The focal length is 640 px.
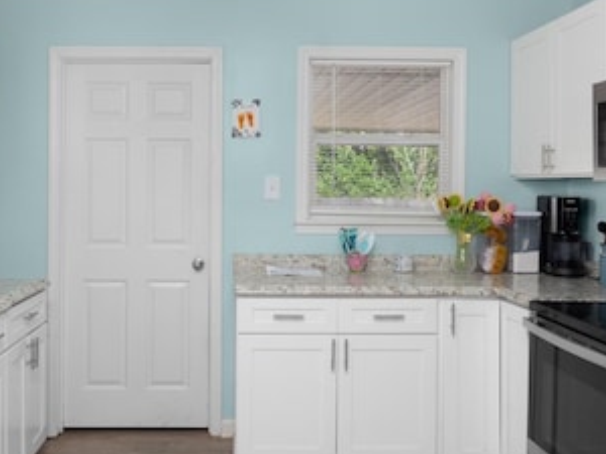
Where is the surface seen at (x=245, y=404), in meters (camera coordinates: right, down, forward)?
(-0.27, 0.80, 2.93)

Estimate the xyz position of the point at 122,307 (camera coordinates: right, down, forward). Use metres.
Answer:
(-1.02, 0.45, 3.50)

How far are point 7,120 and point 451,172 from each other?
8.06 ft

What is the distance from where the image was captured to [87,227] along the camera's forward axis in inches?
136

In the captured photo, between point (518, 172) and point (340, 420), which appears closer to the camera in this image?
point (340, 420)

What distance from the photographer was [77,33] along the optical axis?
10.8 feet

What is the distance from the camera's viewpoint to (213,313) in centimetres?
350

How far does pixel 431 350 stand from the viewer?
2.99 metres

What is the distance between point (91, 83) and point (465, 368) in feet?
7.89

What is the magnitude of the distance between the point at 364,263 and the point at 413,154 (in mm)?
708

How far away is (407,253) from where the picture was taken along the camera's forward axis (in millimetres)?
3575

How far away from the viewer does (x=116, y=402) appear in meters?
3.52

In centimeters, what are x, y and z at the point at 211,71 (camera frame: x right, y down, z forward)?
(-51, -86, 343)

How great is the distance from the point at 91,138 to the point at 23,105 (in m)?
0.40

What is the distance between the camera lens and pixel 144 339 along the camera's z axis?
3.52 meters

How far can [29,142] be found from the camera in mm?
3314

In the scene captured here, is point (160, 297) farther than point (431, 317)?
Yes

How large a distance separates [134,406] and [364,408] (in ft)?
4.40

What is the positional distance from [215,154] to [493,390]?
1785mm

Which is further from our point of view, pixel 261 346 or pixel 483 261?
pixel 483 261

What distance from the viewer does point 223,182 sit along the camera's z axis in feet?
11.3
